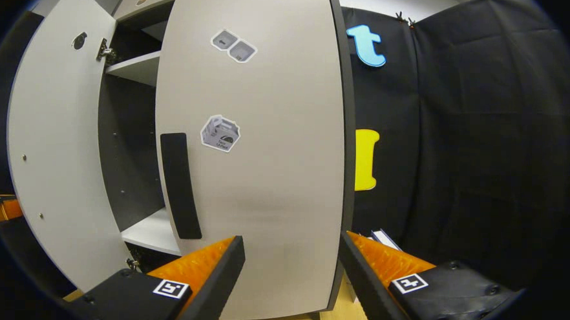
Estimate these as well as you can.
Q: Estimate how far from the lens the white shelf @ 138,69 is.
A: 33.9 centimetres.
Q: Quick one: depth of the spot at 231,123?
A: 26.8 centimetres.
Q: What's the camera's distance to the spot at 142,255?
A: 41.1 centimetres.
Q: How far into the scene is the spot at 346,111, counting from the camera?
A: 28.6 centimetres.
Q: How far back from the lens is the spot at 362,30?
A: 79.5 centimetres.
Q: Please compare the spot at 454,154 and the spot at 422,115 and say which is nearer to the camera.
A: The spot at 454,154.
Q: I'd like the distance from the camera to the spot at 408,61.
A: 83.9 centimetres.
